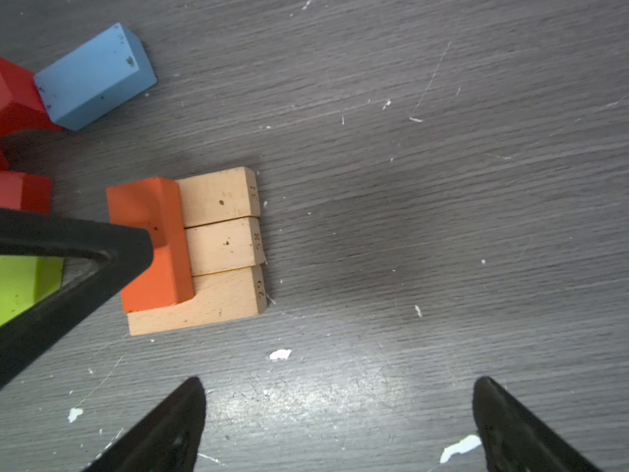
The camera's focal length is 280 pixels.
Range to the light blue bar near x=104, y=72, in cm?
Roughly 15.8 cm.
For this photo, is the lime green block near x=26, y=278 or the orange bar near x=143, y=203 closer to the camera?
The orange bar is the nearer one.
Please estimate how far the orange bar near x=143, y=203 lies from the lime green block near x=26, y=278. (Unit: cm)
About 9.4 cm, straight-line.
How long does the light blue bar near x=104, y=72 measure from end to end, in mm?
It measures roughly 64 mm.
